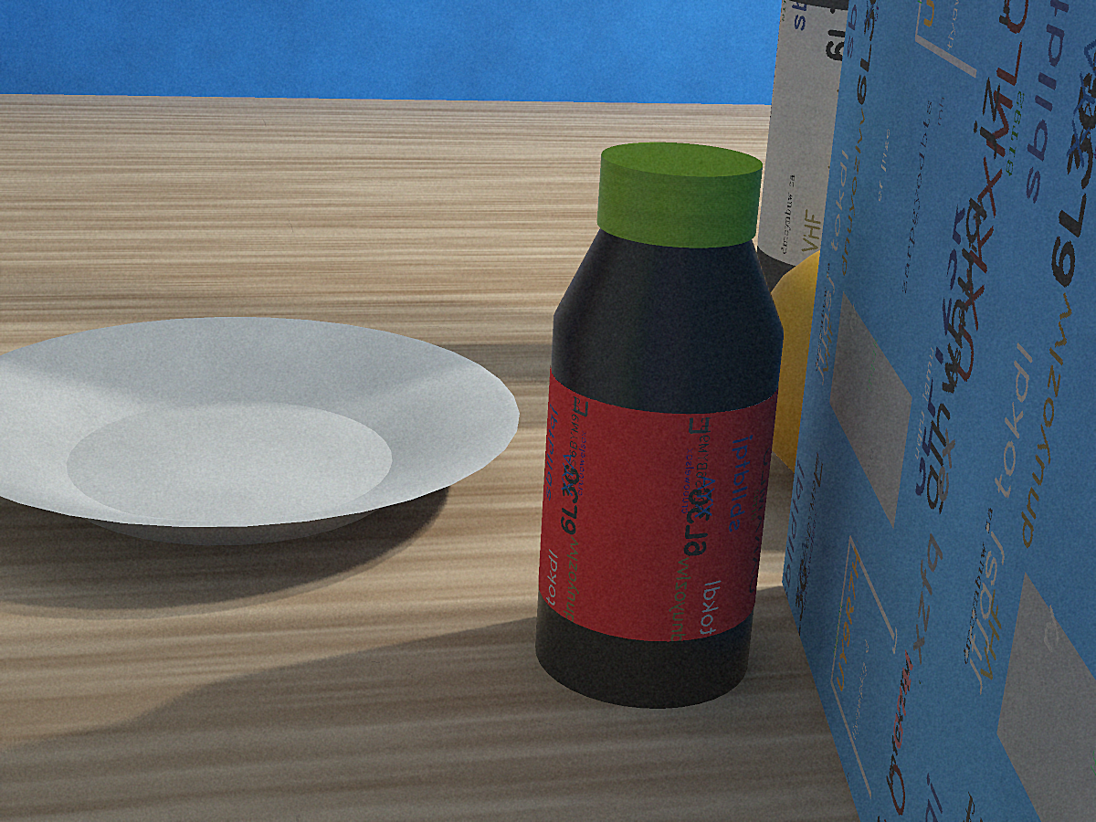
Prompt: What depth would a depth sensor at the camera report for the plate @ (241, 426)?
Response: 42.9 cm

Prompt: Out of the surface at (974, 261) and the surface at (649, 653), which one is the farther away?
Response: the surface at (649, 653)

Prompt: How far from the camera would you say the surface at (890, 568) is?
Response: 26.6 cm

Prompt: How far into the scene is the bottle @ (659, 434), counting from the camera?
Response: 29.2 cm

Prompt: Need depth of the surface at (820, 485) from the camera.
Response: 32.7 cm

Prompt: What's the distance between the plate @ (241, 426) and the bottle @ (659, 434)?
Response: 17.1 cm

